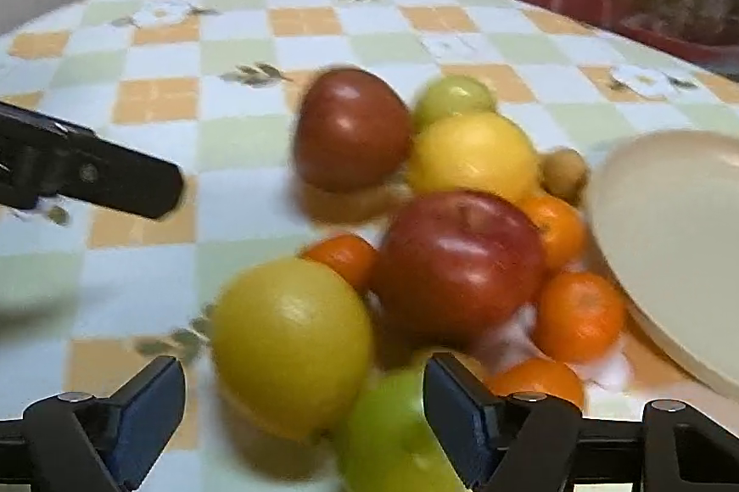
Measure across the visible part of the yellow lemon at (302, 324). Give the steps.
Physical span ≈ 5.8 cm
Edge pixels: (239, 413), (339, 275)
Span in the image = √((339 - 239)² + (413 - 275)²) = 170 px
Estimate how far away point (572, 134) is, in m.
0.37
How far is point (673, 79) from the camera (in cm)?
42.9
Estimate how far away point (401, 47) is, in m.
0.46
